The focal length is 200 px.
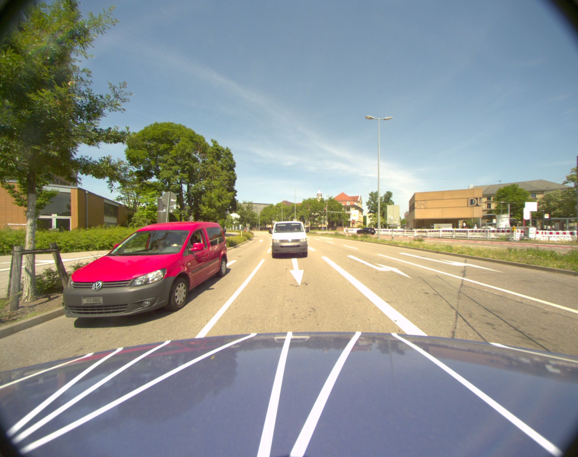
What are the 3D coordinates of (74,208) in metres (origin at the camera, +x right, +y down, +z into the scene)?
(-23.76, -2.42, 22.35)

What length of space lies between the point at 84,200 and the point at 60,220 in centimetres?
516

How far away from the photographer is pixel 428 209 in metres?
35.4

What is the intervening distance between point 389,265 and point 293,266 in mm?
4065

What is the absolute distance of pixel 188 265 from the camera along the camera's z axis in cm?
449

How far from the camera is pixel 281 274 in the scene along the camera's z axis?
7.37 metres

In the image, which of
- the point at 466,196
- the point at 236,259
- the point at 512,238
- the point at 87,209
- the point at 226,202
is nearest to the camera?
the point at 236,259

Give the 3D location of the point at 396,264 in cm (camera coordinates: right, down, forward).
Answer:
(456, 145, 867)

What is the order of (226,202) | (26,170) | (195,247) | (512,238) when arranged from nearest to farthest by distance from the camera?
(26,170) < (195,247) < (226,202) < (512,238)

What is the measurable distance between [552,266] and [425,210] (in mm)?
32508

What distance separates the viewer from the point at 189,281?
447 centimetres

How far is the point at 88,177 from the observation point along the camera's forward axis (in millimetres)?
4460

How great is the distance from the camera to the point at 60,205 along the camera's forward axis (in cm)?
2096

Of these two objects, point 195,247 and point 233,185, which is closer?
point 195,247

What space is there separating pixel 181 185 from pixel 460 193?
47.5 meters

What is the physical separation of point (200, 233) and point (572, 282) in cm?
1021

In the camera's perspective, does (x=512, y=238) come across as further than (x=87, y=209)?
No

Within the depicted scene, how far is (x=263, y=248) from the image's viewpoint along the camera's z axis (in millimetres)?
16915

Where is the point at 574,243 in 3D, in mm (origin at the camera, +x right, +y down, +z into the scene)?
(23851, 1024, 17006)

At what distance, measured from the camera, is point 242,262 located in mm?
10211

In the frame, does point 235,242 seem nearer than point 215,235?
No

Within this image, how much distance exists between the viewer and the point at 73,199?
21.0 m

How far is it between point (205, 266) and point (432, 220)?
43.8 meters
